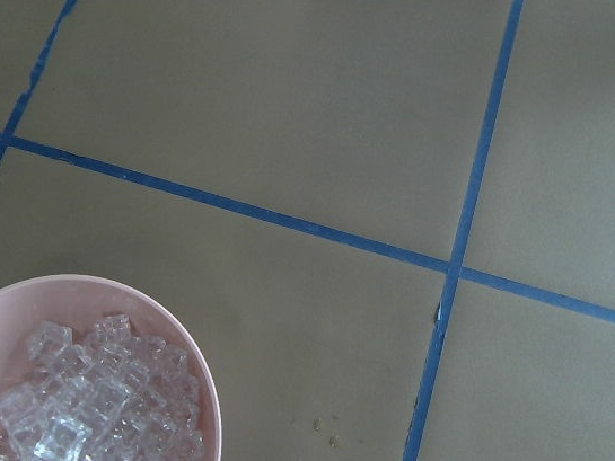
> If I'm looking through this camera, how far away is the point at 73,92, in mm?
About 463 mm from the camera.
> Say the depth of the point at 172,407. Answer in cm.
That's 36.6 cm.
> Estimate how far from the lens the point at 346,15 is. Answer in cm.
Maybe 48.6 cm.
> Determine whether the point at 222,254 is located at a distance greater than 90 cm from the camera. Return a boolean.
false
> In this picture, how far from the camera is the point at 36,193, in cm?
Looks like 44.0 cm.
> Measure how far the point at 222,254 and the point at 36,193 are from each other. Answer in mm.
Straight line: 169 mm.
